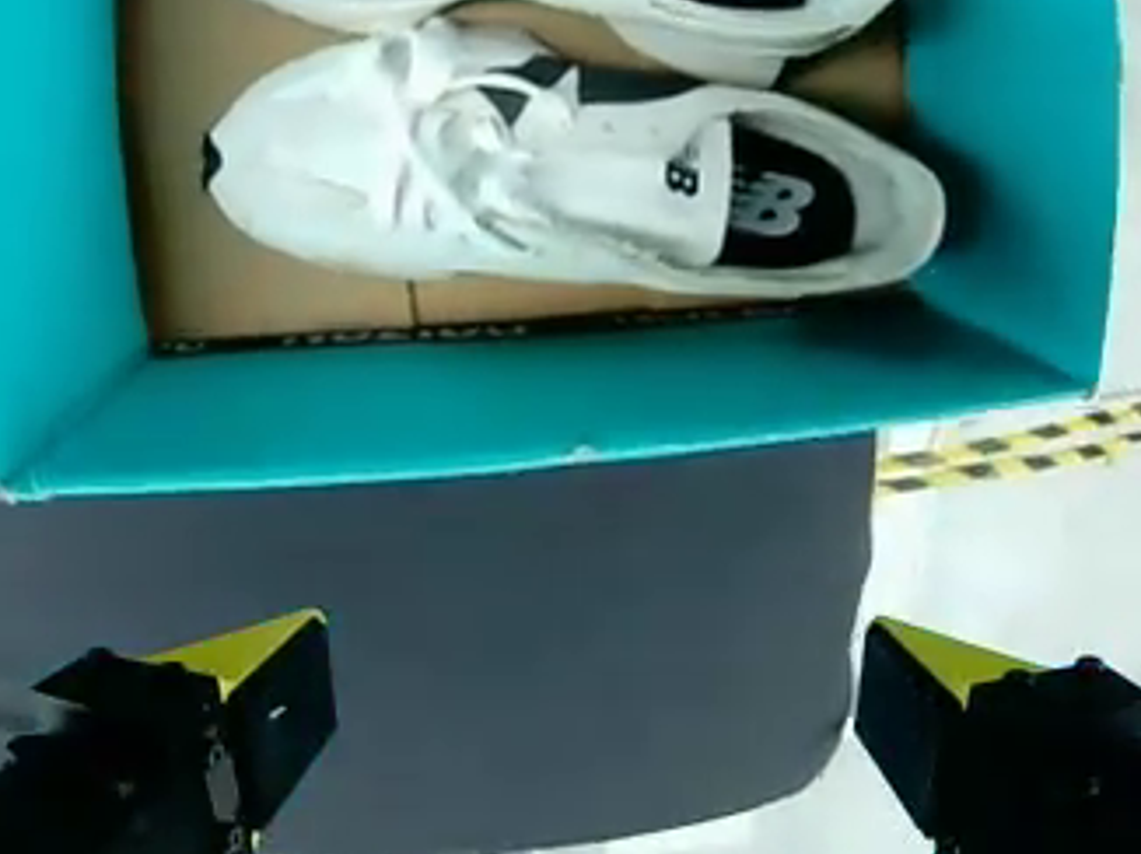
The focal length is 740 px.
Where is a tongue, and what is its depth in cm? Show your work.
Pixel: (659, 204)
Endpoints: (537, 192), (729, 192)
Apparent size = 729 - 537 = 192 px
True size: about 6.4 cm
Distance from the camera = focal length * true size / apparent size = 740 * 6.4 / 192 = 24.7 cm
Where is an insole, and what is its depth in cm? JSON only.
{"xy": [792, 215], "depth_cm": 30.9}
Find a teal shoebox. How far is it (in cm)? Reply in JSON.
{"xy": [61, 418], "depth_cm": 23.0}
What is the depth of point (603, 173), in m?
0.242
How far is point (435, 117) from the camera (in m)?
0.240
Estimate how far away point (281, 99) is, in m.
0.257
